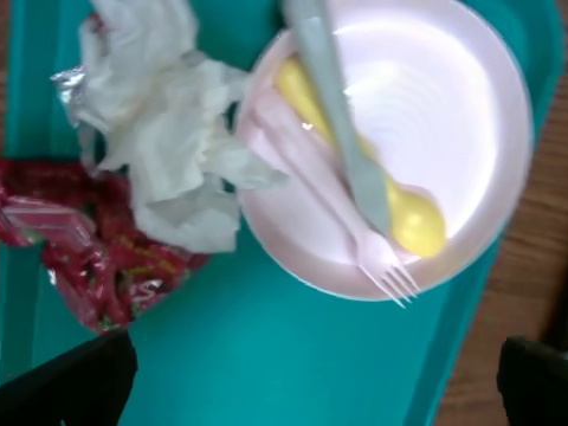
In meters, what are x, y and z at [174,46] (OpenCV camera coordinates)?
(-0.048, -0.074, 0.176)

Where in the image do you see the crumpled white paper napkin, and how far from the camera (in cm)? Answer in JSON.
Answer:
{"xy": [163, 130], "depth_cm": 18.5}

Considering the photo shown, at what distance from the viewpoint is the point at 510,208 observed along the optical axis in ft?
0.798

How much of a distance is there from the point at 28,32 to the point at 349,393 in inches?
12.05

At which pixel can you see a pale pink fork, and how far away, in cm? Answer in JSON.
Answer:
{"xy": [372, 250], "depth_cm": 24.7}

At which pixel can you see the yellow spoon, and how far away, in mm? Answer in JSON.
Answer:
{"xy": [419, 223], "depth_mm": 248}

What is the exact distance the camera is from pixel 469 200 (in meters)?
0.251

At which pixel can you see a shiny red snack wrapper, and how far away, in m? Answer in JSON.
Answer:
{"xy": [79, 241], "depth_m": 0.205}

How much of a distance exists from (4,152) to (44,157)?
0.058ft

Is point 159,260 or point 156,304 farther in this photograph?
point 156,304

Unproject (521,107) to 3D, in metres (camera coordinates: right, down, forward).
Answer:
(0.149, -0.067, 0.228)

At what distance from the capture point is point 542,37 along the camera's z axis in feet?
0.745

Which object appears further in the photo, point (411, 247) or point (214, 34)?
point (411, 247)

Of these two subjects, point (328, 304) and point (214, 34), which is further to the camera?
point (328, 304)

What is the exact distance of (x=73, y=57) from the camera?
21.5cm

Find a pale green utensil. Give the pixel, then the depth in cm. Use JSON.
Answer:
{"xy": [341, 130], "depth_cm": 21.7}

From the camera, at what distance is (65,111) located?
22.2cm

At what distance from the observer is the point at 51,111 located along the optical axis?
8.70 inches

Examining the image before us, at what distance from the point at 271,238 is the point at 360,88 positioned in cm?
10.5

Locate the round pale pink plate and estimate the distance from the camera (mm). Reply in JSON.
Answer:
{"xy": [436, 107], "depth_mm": 234}

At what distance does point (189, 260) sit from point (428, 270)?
158 millimetres

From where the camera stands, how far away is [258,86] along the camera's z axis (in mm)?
214

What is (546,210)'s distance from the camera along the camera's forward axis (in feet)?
0.896
